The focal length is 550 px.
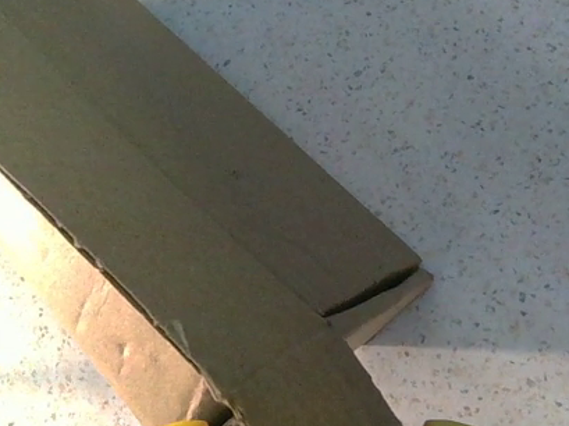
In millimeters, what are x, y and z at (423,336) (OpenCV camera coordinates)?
(69, 61, 265)

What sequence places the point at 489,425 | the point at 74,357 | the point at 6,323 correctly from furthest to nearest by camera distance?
1. the point at 6,323
2. the point at 74,357
3. the point at 489,425

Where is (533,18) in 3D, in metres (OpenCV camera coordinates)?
(0.135, -0.105, 0.295)

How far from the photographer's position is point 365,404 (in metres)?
0.102

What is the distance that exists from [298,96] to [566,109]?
146 mm

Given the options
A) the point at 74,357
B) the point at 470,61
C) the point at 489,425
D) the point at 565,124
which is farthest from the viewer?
the point at 74,357

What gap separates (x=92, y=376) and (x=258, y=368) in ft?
0.836

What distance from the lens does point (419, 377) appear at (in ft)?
0.852

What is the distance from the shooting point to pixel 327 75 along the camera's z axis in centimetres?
32.5

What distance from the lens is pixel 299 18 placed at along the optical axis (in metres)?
0.342

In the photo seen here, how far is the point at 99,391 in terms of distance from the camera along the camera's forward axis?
0.311m

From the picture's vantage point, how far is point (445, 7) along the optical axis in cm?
31.3

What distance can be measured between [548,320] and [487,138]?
0.098 metres

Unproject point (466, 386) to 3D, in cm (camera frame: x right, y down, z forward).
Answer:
(8.7, 8.3, 25.2)

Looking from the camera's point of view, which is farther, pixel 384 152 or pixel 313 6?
pixel 313 6

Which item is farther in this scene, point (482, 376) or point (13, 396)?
point (13, 396)

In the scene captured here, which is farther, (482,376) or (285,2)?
(285,2)

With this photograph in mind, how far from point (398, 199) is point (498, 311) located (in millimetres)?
76

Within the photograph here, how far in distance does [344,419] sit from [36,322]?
0.294m

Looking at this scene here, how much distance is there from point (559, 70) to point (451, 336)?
0.492 ft

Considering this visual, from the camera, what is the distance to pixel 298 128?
1.050 ft

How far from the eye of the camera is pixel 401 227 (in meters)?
0.285

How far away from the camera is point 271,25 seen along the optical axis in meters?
0.347
